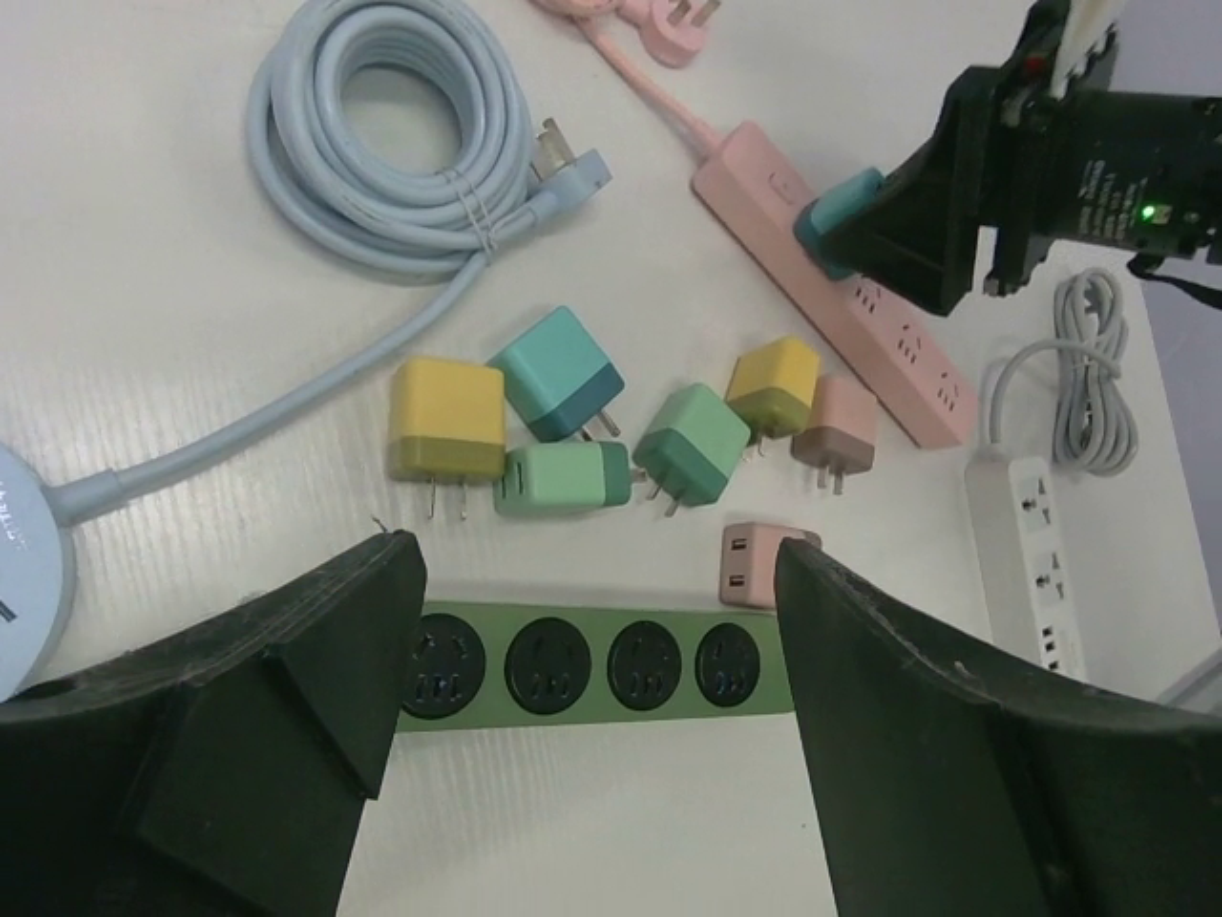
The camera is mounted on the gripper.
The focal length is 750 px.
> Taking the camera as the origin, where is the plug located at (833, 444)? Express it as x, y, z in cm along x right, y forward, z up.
11.3, 39.5, 1.1
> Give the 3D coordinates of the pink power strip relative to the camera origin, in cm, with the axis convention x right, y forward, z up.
6.5, 38.1, 14.5
